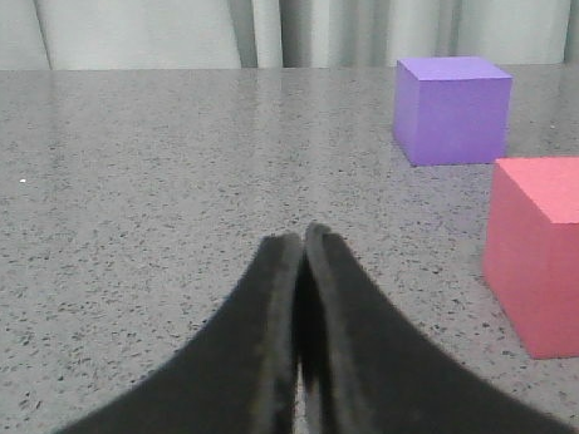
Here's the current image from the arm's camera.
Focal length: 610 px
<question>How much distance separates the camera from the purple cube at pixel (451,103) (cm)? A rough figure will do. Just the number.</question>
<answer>40</answer>
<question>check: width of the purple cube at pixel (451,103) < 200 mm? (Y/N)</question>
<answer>Y</answer>
